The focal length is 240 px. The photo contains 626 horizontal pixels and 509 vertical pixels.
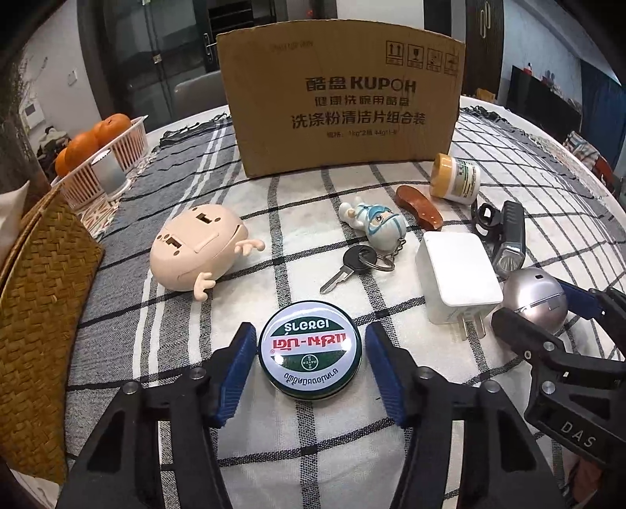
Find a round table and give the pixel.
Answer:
(522, 127)

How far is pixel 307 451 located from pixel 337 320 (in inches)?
2.64

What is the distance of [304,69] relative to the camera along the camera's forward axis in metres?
0.145

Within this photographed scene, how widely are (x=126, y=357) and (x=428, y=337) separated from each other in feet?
0.631

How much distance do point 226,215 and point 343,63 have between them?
154 mm

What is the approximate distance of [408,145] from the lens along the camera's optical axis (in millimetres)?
213

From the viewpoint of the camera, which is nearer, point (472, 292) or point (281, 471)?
point (281, 471)

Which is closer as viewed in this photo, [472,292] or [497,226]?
[472,292]

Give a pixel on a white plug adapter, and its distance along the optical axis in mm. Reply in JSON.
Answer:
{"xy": [456, 282], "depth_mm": 113}

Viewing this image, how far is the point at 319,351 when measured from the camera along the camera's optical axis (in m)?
0.103

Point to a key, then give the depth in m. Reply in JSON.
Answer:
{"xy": [355, 260], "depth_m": 0.151}

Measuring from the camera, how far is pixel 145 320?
138 mm

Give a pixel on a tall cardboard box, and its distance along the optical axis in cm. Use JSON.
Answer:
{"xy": [340, 106], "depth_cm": 17.5}

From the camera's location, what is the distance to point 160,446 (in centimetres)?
8.6

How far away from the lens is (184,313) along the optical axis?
0.140 m

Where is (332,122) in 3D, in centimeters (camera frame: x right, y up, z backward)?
(2.0, 12.9, -18.7)

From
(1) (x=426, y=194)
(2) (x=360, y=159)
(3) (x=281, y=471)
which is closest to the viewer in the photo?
(3) (x=281, y=471)

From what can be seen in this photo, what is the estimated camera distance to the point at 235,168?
0.825 feet

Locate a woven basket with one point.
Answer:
(35, 313)

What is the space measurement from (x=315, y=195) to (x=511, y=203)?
6.92 inches

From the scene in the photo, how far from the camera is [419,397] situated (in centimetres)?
6.6

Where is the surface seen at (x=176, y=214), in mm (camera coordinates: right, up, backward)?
(-133, 51, -209)
